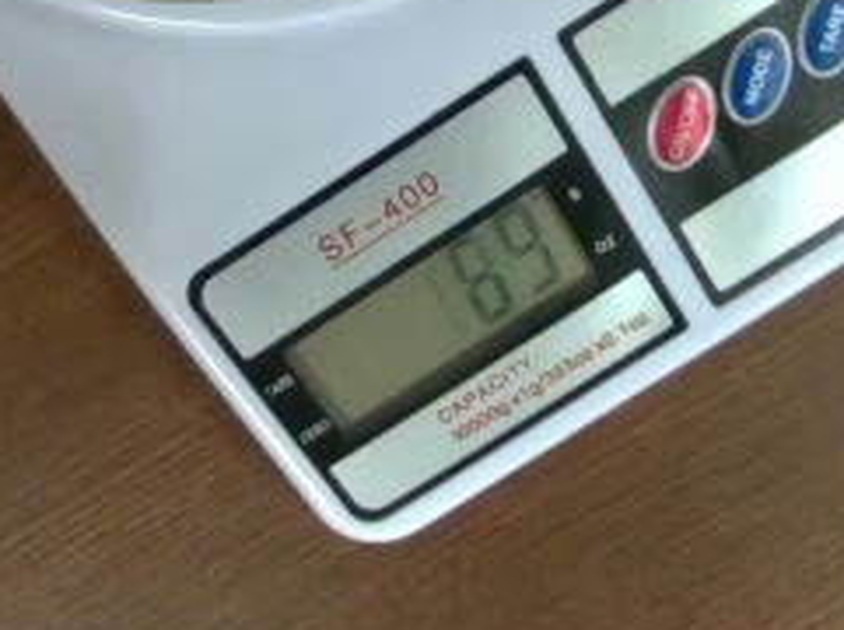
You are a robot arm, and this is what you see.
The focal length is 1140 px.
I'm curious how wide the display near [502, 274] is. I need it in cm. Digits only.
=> 1.9
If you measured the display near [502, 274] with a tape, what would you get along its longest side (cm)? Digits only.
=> 5.2
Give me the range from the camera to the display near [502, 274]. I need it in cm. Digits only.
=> 19.4
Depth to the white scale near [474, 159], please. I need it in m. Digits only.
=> 0.188
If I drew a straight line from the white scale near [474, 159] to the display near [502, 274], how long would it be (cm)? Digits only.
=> 2.1
